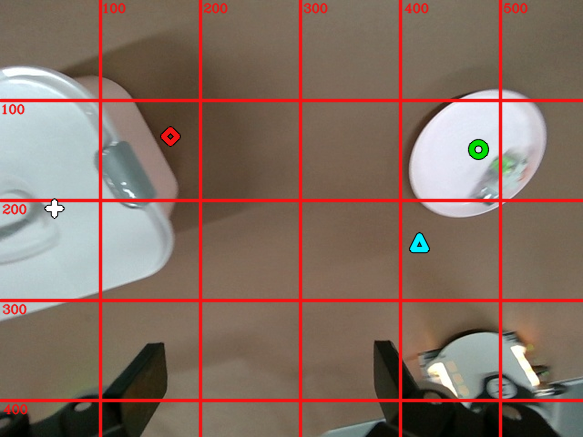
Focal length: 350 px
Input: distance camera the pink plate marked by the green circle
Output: Approximately 49.7 centimetres.
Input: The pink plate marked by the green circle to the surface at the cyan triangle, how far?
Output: Approximately 16.9 centimetres.
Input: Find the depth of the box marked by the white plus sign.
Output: Approximately 35.8 centimetres.
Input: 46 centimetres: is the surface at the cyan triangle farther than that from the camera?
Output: Yes.
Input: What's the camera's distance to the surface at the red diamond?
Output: Approximately 48.1 centimetres.
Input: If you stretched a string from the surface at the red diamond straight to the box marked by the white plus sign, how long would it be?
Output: Approximately 17.8 centimetres.
